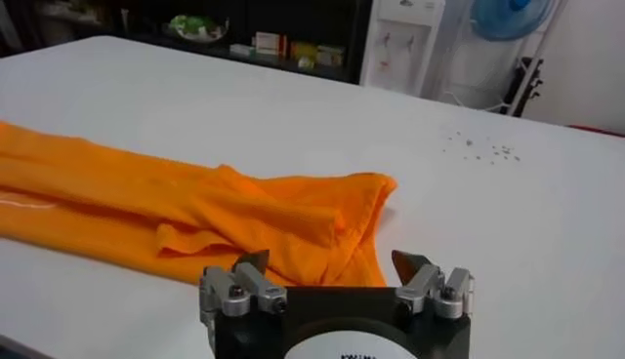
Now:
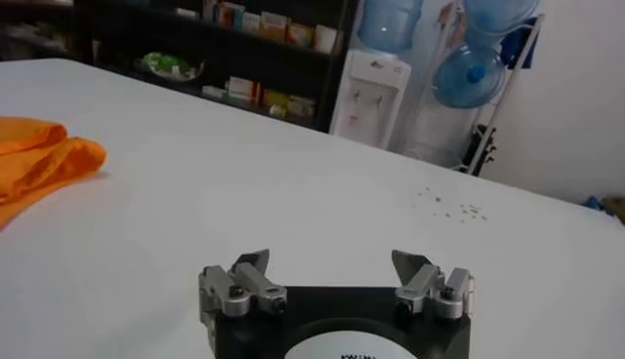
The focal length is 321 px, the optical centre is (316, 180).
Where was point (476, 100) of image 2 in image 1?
[520, 30]
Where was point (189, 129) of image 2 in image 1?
[226, 93]
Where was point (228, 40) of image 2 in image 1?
out of view
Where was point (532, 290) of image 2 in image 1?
[560, 224]
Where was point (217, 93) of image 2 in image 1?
[244, 50]
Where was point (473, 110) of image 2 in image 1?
[517, 41]
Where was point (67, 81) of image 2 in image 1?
[112, 58]
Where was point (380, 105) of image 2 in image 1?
[412, 47]
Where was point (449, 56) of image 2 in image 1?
out of view
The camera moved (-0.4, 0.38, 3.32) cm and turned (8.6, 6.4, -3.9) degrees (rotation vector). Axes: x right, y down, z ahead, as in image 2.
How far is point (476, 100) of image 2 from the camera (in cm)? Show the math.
Same point in image 1: (520, 30)
Lens distortion: small
Without the rotation = (520, 30) rotated by (-8.6, -6.4, 3.9) degrees = (471, 103)
Shift in x = 471 - 476 = -5 px, too small to triangulate
Depth by eye ~ 137.8 cm
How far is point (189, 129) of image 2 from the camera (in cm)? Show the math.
Same point in image 1: (226, 93)
Lens distortion: small
Without the rotation = (226, 93) rotated by (-8.6, -6.4, 3.9) degrees = (194, 134)
Shift in x = 194 - 189 = 5 px, too small to triangulate
Depth by eye ~ 53.7 cm
